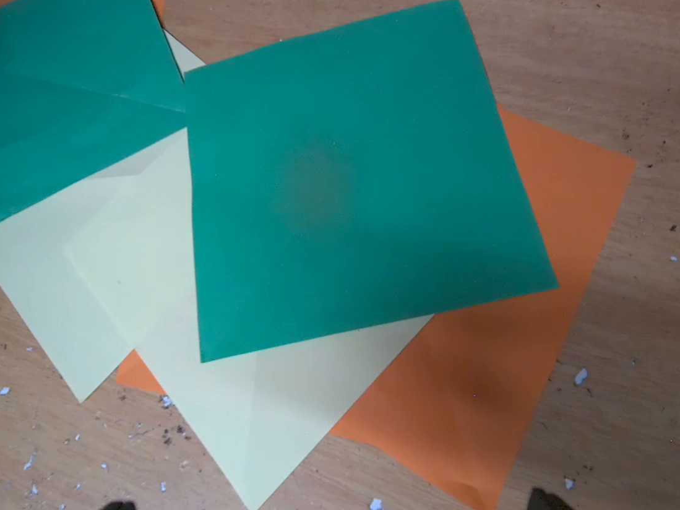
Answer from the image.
Of the two, the spot at pixel column 205, row 388 and the spot at pixel column 649, row 20, the farther is the spot at pixel column 649, row 20.
distance from the spot at pixel column 643, row 53 to the spot at pixel column 205, row 388 is roughly 12.0 inches
As far as I can tell, the spot at pixel column 39, row 74 is 12.1 inches from the camera.
